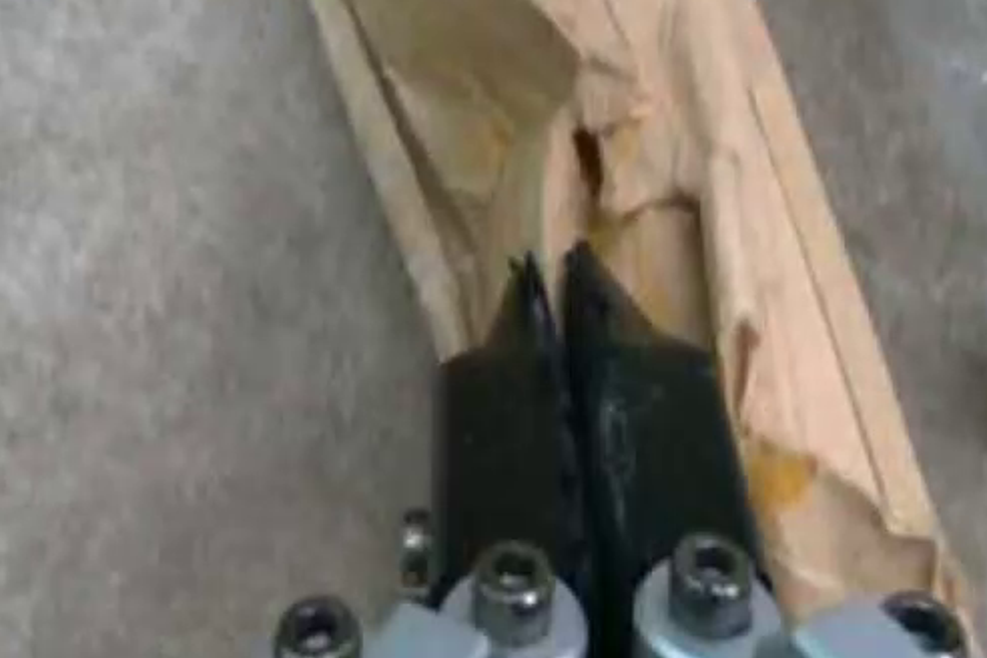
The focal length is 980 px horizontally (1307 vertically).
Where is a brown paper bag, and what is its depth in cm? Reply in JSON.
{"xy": [556, 67], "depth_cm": 14.1}
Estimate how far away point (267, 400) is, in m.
0.172
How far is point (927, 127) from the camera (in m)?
0.183
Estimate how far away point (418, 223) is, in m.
0.157
